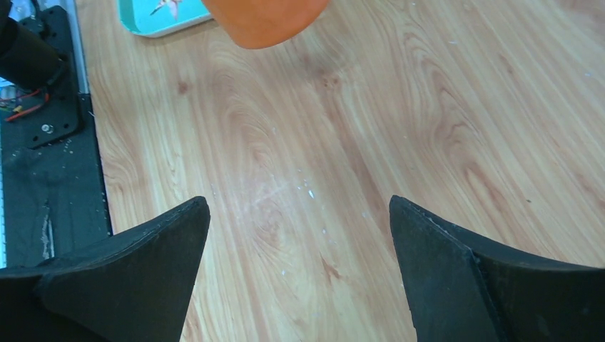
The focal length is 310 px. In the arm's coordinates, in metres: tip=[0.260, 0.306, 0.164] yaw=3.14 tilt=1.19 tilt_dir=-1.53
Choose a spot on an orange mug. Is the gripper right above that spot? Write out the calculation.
Orange mug: at (261, 23)
Going straight down, the gripper lands at: (312, 236)
Error right in the image ≈ -0.018 m
Error up in the image ≈ 0.116 m
Image right, in the arm's axes = (cos(yaw), sin(yaw)) = (cos(3.14), sin(3.14)) = (-1.000, 0.002)
Image up, in the arm's axes = (-sin(yaw), cos(yaw)) = (-0.002, -1.000)
Move = error right × image right + error up × image up = -0.018 × (-1.000, 0.002) + 0.116 × (-0.002, -1.000) = (0.018, -0.116) m
Goal = tip + move = (0.260, 0.306) + (0.018, -0.116) = (0.278, 0.190) m
Distance to move = √(0.018² + (-0.116)²) = 0.117 m
Lined up (within 0.02 m)? 0.117 ≥ 0.02, so no
